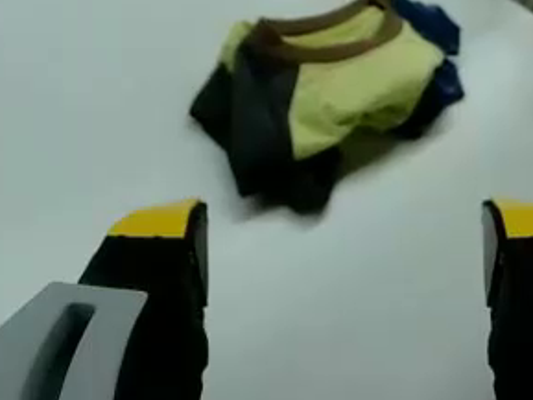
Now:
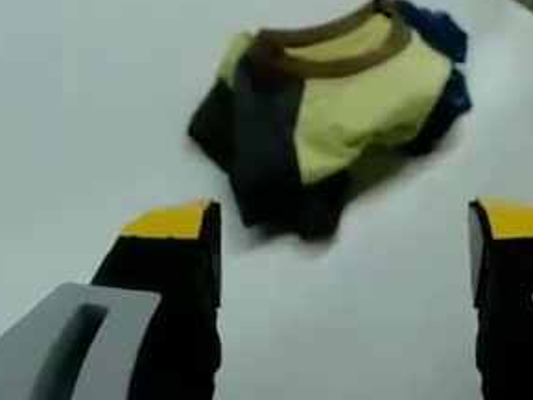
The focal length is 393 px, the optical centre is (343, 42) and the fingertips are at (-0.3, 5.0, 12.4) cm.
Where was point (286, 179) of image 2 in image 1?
[280, 156]
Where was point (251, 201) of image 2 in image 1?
[247, 178]
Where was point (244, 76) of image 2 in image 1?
[243, 61]
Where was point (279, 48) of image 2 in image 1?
[276, 37]
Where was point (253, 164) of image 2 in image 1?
[249, 143]
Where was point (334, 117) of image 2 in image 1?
[326, 98]
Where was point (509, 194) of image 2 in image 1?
[512, 190]
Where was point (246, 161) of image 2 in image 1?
[243, 140]
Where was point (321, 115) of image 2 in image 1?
[316, 97]
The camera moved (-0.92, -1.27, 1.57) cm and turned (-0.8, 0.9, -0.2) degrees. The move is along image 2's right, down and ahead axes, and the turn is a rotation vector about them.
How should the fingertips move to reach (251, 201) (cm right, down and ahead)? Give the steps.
Same point in image 1: (247, 178)
Lens distortion: too large to triangulate
Estimated depth ≈ 19.8 cm
Right of the camera ≈ -5.0 cm
Down from the camera ≈ 8.7 cm
Offset = (right, down, depth) − fingertips = (-5.0, 8.7, 19.8) − (-0.3, 5.0, 12.4) = (-4.7, 3.7, 7.4) cm
Between the fingers? no
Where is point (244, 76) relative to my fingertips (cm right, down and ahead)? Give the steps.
Same point in image 1: (243, 61)
Lens distortion: small
With the camera's turn undone = (243, 61) rotated by (0.8, -0.9, 0.2) degrees = (236, 55)
Shift in y = 55 − 76 = -21 px
Pixels from centre = 55 − 42 = 13 px
Depth = (focal length × move down − pixels from centre × move ahead) / shift = (393 × (-1.27) − 13 × 1.57) / (-21) = (-499.11 − 20.41) / (-21) = -519.52 / (-21) = 24.7 cm
Right of the camera ≈ -6.4 cm
Down from the camera ≈ 2.2 cm
Offset = (right, down, depth) − fingertips = (-6.4, 2.2, 24.7) − (-0.3, 5.0, 12.4) = (-6.1, -2.8, 12.3) cm
Between the fingers? no
